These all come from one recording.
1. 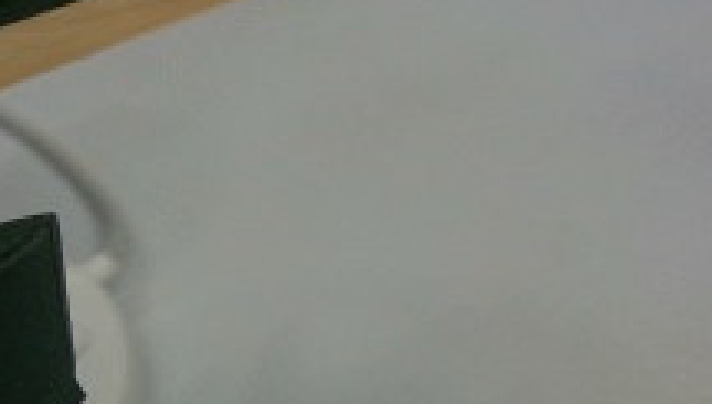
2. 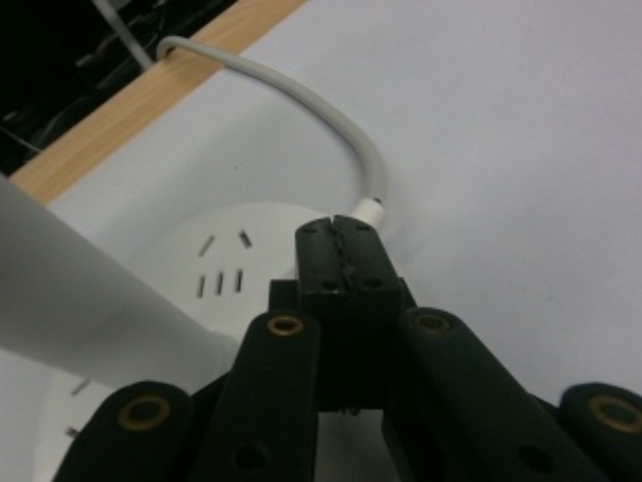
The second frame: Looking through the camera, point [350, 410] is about 3.6 inches away.
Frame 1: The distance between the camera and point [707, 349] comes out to 9.9 inches.
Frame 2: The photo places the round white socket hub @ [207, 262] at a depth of 5.3 inches.
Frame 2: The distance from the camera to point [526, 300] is 5.1 inches.
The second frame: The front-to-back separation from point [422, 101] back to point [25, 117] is 51.8 inches.
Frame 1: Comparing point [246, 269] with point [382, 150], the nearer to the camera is point [246, 269].
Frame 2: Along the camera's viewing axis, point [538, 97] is 6.5 inches out.
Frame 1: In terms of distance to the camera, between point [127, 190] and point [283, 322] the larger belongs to point [127, 190].
